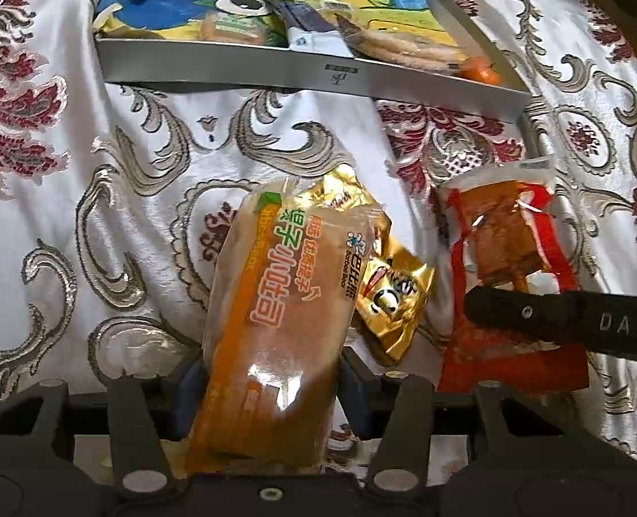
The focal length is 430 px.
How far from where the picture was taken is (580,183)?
1.062ft

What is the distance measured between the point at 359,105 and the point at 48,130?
0.207 metres

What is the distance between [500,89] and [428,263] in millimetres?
171

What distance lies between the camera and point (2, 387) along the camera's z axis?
13.3 cm

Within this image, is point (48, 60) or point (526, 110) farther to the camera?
point (526, 110)

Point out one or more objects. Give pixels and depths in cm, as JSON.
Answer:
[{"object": "grey tray", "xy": [313, 75], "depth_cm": 27.9}]

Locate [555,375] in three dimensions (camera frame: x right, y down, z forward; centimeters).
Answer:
(11.8, 5.7, 18.2)

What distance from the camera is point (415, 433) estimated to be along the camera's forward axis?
0.076 metres

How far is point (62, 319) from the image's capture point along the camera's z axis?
165 mm

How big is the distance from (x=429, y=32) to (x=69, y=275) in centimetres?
42.8

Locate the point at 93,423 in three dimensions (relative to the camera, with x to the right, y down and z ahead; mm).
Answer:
(-50, 38, 82)

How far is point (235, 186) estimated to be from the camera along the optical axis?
225mm

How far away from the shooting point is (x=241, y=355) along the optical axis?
0.418ft

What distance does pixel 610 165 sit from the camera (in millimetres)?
327

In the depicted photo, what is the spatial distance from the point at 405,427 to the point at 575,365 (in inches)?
5.91

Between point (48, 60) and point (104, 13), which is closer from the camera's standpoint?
point (48, 60)

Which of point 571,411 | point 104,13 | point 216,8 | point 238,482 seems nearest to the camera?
point 238,482

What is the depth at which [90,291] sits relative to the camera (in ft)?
0.586
